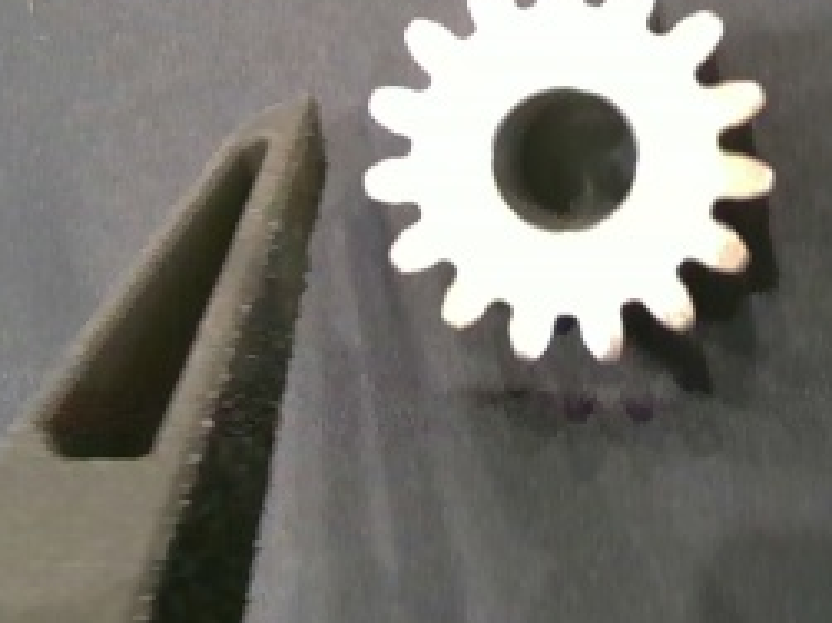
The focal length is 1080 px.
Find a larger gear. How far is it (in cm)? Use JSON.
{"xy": [558, 236], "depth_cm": 10.8}
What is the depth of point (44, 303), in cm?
14.5
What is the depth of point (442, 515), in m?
0.14
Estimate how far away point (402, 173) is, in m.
0.11
